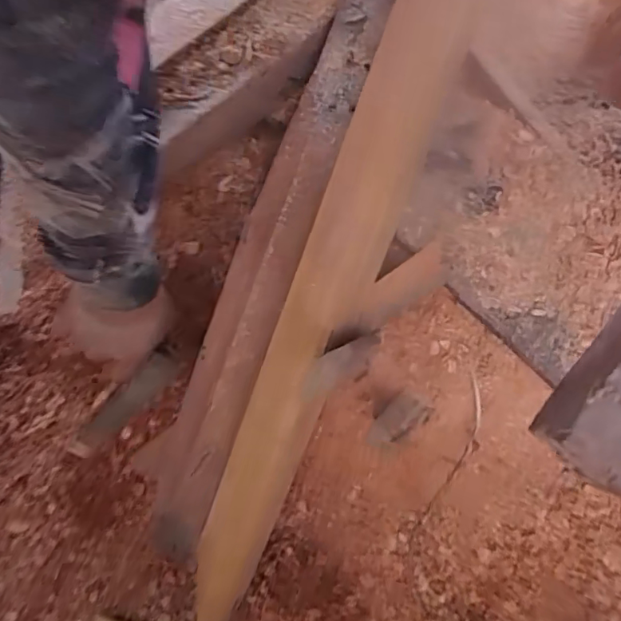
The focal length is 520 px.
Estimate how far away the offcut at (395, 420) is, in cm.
48.7
